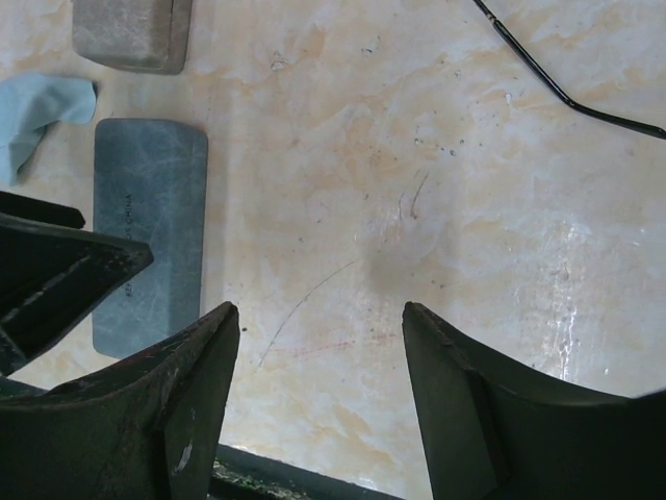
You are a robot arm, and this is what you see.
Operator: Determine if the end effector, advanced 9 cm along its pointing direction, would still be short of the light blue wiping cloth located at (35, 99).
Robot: yep
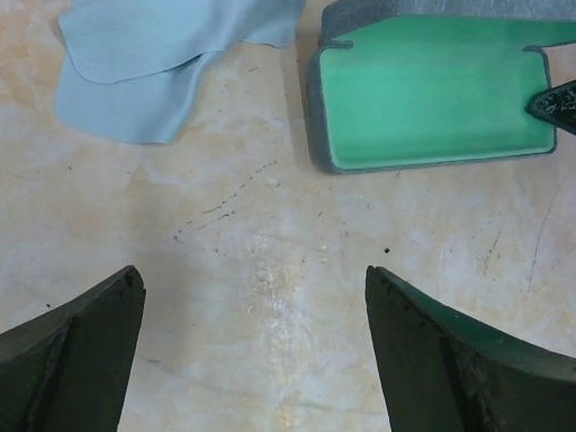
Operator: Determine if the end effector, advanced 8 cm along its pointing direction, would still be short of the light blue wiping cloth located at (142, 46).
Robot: yep
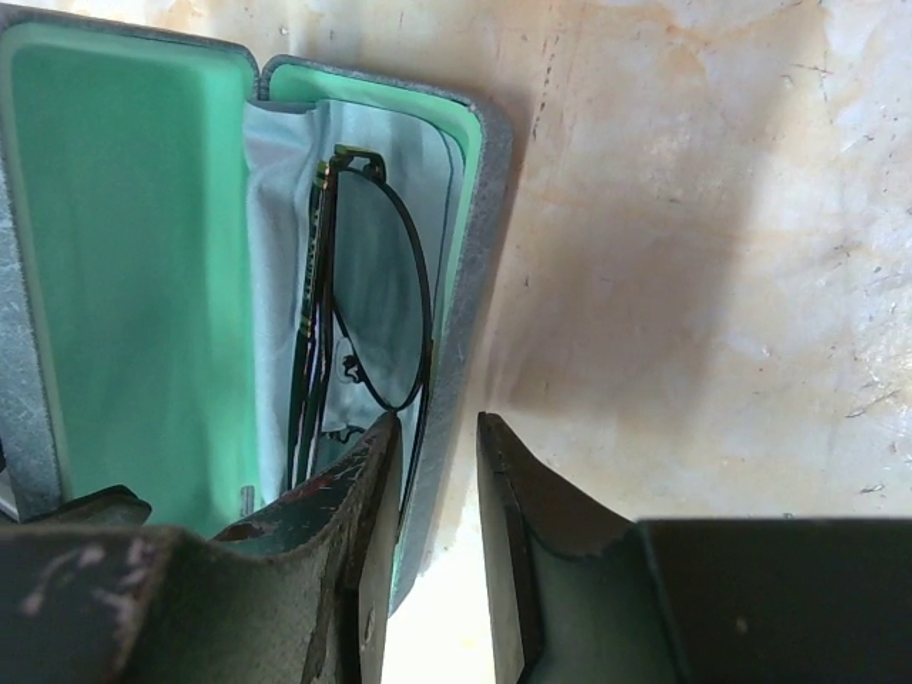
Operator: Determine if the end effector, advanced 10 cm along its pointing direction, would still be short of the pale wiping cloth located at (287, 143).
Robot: nope
